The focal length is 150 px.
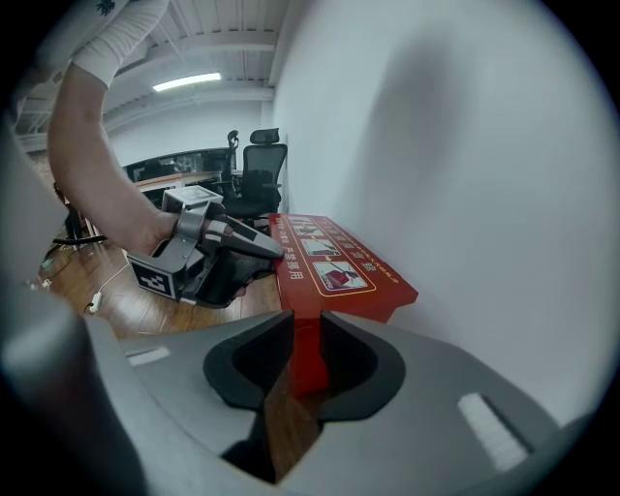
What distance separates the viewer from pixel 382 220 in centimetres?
30.1

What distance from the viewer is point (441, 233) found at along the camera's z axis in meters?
0.185

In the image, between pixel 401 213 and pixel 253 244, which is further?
pixel 401 213

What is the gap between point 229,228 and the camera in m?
0.160

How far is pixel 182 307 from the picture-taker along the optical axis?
1.916ft

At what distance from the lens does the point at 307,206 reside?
2.370 ft

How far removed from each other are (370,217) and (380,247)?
76mm

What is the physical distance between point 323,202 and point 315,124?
0.365 metres

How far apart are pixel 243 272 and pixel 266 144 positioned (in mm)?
1182

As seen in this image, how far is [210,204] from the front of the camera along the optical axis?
0.506 feet

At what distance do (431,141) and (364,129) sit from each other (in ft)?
0.614

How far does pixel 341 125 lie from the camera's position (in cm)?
37.4

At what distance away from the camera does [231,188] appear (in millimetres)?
1058

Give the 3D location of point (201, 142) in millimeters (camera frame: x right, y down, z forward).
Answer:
(-2307, -2211, 2279)

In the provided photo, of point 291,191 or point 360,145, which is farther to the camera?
point 291,191

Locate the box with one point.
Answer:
[329, 261]

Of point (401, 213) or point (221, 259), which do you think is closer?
point (221, 259)

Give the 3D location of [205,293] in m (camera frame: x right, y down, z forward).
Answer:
(-0.120, 0.053, 0.142)
